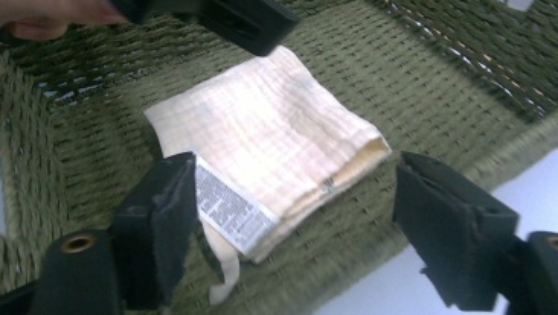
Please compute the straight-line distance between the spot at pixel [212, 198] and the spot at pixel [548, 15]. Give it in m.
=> around 0.282m
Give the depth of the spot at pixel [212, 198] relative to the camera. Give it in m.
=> around 0.210m
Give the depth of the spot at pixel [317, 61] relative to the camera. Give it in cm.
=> around 32.7cm
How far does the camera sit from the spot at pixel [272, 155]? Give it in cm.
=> around 23.7cm
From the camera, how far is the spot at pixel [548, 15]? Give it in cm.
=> around 25.4cm
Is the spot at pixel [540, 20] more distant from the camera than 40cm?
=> no
